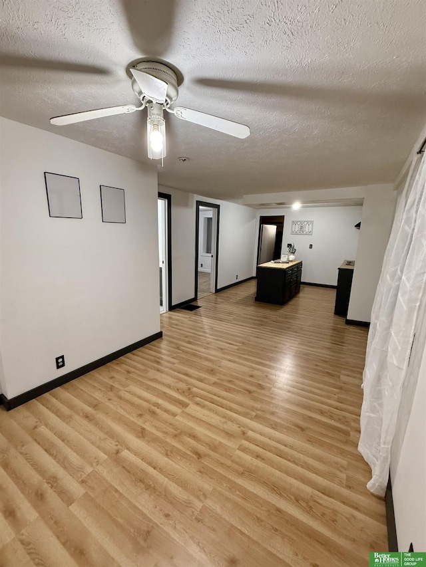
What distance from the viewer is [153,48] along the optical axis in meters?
1.04

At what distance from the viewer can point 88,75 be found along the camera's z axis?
1241 mm

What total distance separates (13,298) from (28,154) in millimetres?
1175

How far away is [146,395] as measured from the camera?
2291mm

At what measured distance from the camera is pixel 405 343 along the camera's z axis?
1.24m

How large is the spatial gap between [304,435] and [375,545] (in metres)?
0.68

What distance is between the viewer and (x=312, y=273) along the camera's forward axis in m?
7.13

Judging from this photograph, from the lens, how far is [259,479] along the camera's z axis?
1529 mm

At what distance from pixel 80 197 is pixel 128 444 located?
2188 millimetres

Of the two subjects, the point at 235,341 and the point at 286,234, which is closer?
the point at 235,341

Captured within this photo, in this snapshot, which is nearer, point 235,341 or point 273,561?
point 273,561

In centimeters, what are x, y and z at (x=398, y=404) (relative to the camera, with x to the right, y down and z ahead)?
(99, 65, 127)

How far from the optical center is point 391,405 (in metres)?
1.29

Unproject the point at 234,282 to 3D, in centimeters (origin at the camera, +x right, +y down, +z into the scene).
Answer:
(63, -2, 690)

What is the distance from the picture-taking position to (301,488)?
1479mm

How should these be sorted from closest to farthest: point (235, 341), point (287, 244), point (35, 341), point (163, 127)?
point (163, 127)
point (35, 341)
point (235, 341)
point (287, 244)

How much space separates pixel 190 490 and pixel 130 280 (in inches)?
85.0

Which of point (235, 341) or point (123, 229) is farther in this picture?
point (235, 341)

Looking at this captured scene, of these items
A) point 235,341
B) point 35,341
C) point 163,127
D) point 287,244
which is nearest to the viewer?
point 163,127

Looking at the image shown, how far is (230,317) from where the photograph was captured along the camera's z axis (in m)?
4.45

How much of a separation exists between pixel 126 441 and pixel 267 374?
156 centimetres

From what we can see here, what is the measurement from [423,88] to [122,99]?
1.66 metres

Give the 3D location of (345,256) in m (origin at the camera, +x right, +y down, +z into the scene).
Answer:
(3.71, -0.74, 6.64)
